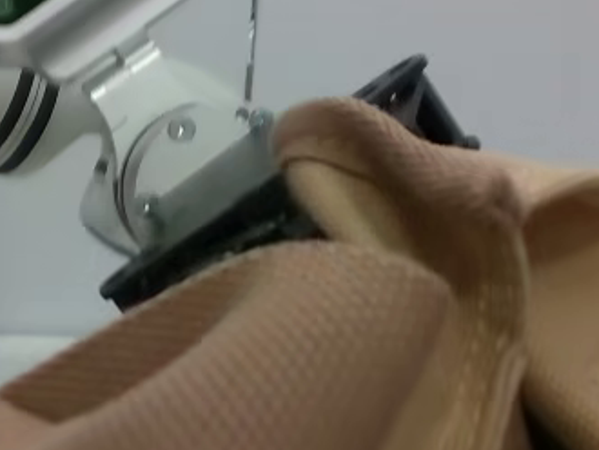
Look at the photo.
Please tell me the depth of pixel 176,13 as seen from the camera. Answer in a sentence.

From the viewpoint of this photo, pixel 176,13 is 75.6 centimetres away.

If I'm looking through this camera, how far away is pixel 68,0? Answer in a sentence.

From the lens, pixel 68,0 is about 34.2 centimetres away.

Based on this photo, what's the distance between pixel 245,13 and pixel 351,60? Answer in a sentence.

The segment joining pixel 245,13 and pixel 351,60 has a length of 8.2 centimetres.

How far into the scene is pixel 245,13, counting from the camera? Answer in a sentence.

The distance between the lens and pixel 245,13 is 76.2 centimetres.

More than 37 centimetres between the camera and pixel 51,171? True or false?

True.

